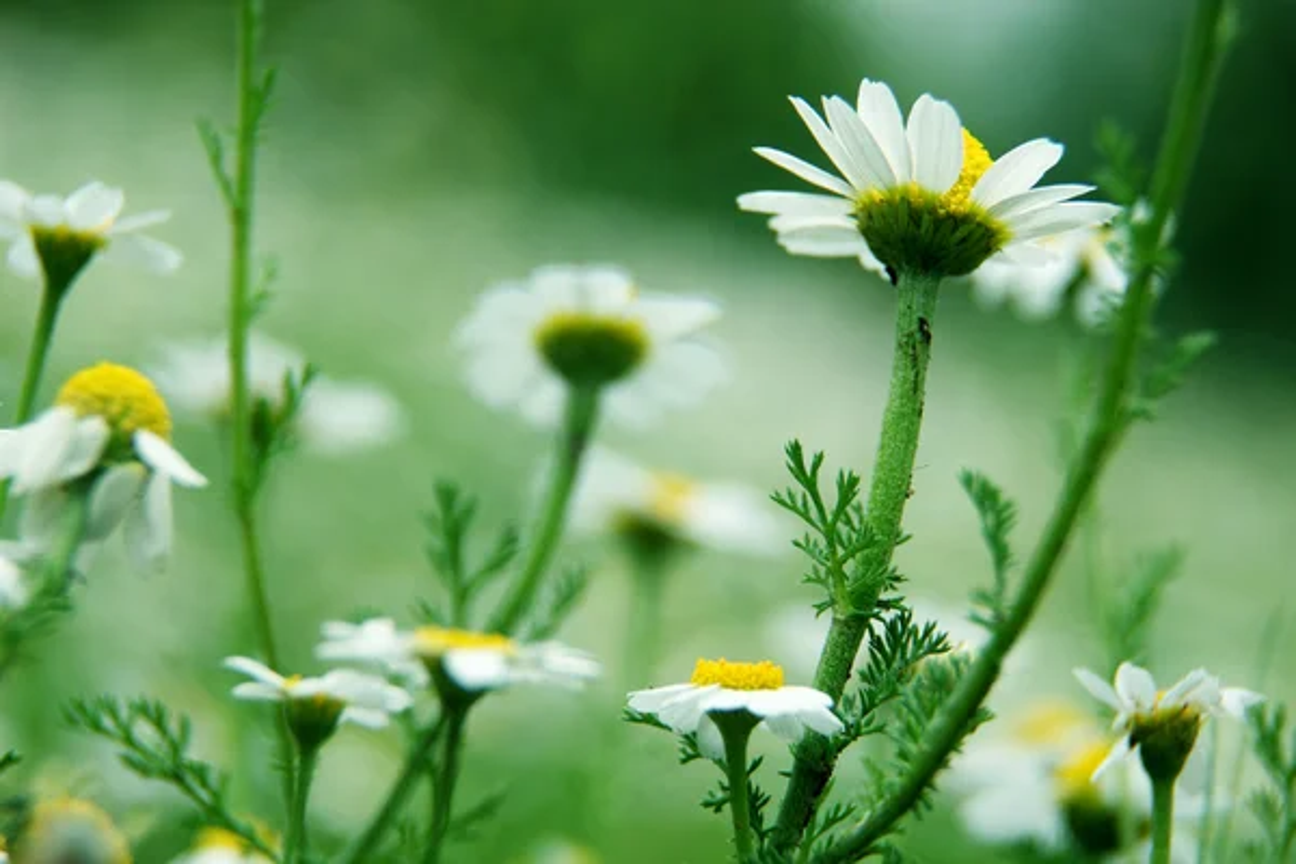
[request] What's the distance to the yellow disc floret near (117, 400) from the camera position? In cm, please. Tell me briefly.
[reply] Looks like 17.9cm.
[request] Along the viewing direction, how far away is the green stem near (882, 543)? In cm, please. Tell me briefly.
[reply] 16.7cm, roughly.
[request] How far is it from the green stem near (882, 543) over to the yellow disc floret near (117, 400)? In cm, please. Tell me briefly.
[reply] ~6.1cm
